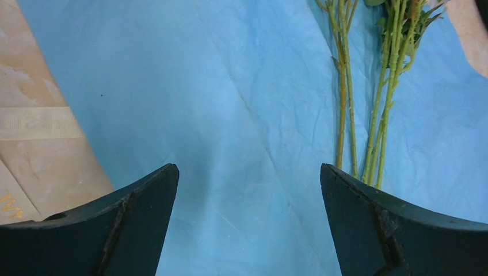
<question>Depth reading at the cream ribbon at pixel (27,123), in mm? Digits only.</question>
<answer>185</answer>
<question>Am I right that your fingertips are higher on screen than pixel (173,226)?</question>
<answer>yes</answer>
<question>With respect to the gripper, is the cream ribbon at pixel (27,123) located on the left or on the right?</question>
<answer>left</answer>
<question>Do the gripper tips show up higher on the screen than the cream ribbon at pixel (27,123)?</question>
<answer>no</answer>
